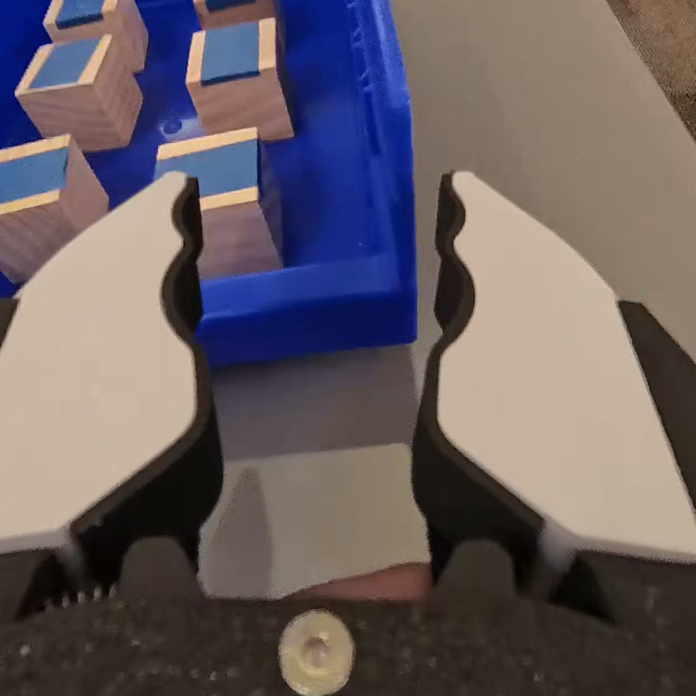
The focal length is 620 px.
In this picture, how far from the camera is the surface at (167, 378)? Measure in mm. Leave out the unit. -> 80
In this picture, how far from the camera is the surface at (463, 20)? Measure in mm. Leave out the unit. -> 299
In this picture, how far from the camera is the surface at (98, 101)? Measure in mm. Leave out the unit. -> 258
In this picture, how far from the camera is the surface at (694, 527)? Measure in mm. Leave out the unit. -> 69
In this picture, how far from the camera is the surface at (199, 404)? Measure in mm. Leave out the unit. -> 77
